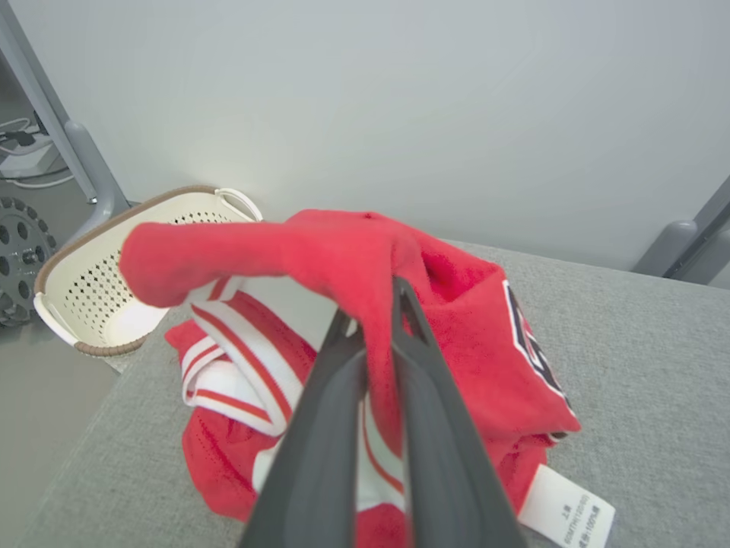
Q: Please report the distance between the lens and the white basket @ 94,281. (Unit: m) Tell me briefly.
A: Depth: 0.61m.
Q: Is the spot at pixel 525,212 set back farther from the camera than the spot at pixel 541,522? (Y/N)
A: Y
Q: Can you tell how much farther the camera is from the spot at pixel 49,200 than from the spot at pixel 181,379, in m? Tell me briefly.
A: About 0.66m.
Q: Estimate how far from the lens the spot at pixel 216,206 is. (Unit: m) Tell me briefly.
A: The camera is 0.69m from the spot at pixel 216,206.
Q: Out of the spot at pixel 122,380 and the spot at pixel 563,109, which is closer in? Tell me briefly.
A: The spot at pixel 122,380, I think.
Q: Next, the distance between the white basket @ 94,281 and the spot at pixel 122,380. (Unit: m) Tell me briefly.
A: Best guess: 0.48m.
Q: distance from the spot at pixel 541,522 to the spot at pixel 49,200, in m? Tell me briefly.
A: approx 1.12m
